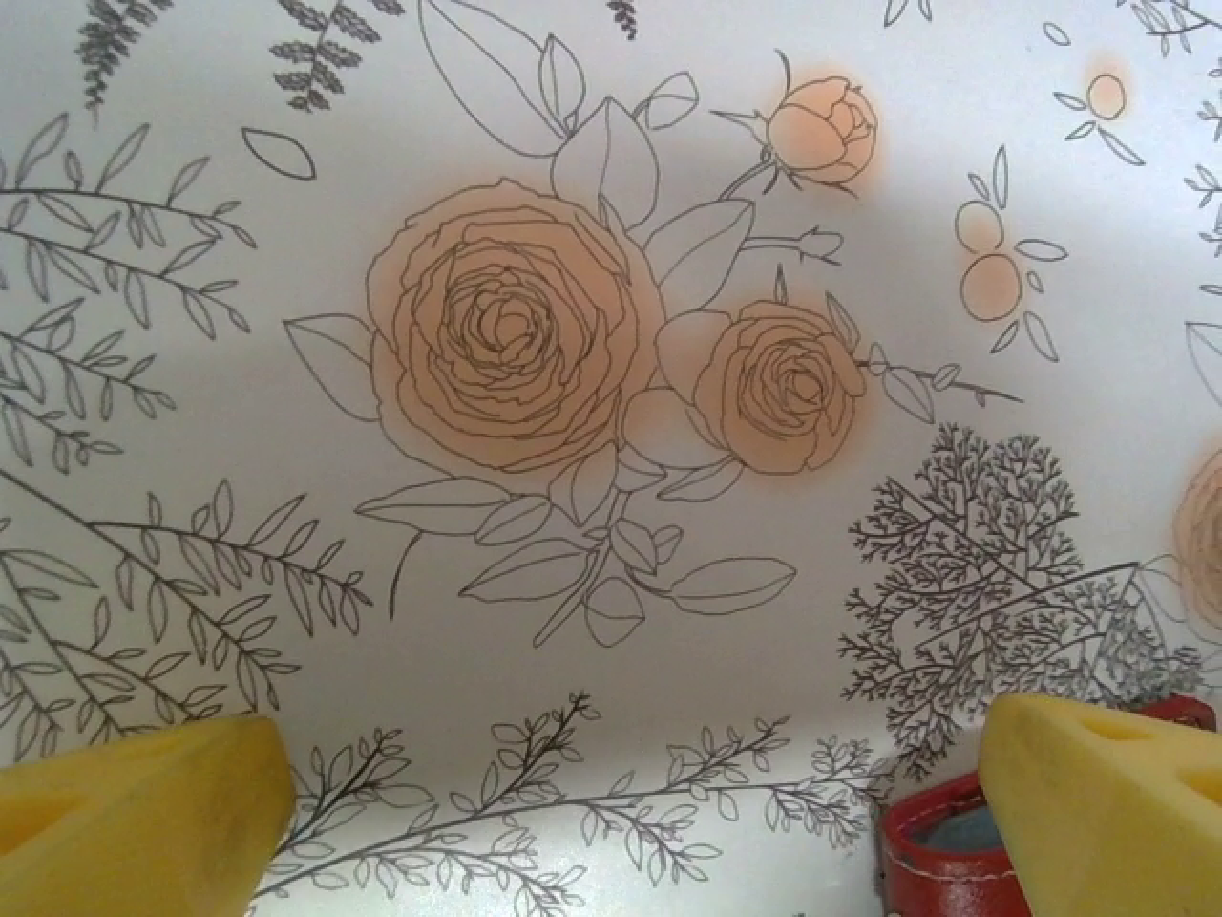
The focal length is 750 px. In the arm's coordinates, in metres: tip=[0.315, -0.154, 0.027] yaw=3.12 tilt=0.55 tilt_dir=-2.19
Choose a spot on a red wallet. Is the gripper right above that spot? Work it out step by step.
Red wallet: at (930, 879)
Where the gripper would land: (600, 699)
Offset right in the picture ≈ 0.048 m
Offset up in the picture ≈ -0.029 m
Picture right, in the arm's axes = (cos(yaw), sin(yaw)) = (cos(3.12), sin(3.12)) = (-1.000, 0.022)
Picture up, in the arm's axes = (-sin(yaw), cos(yaw)) = (-0.022, -1.000)
Move = offset right × picture right + offset up × picture up = 0.048 × (-1.000, 0.022) + (-0.029) × (-0.022, -1.000) = (-0.047, 0.030) m
New position = tip + move = (0.315, -0.154) + (-0.047, 0.030) = (0.268, -0.124) m
Length of the move = √((-0.047)² + 0.030²) = 0.056 m
Lined up (within 0.02 m)? 0.056 ≥ 0.02, so no
